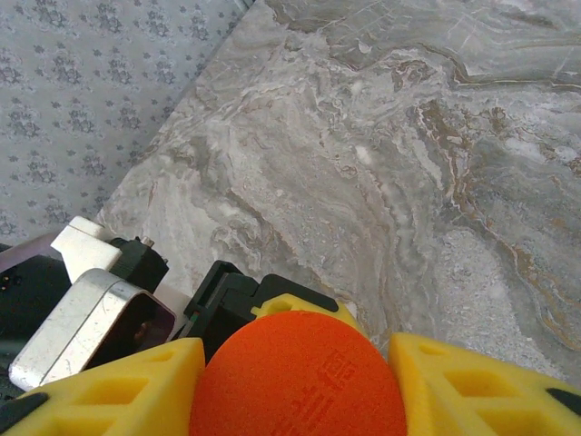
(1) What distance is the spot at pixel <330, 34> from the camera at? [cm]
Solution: 53.9 centimeters
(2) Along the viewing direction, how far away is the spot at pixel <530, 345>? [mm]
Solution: 259 millimeters
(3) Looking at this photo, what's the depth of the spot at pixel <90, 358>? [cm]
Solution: 10.8 centimeters
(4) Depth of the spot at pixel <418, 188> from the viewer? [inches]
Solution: 14.1 inches
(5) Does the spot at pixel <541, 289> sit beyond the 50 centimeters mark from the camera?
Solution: No
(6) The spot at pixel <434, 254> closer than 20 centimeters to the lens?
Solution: No
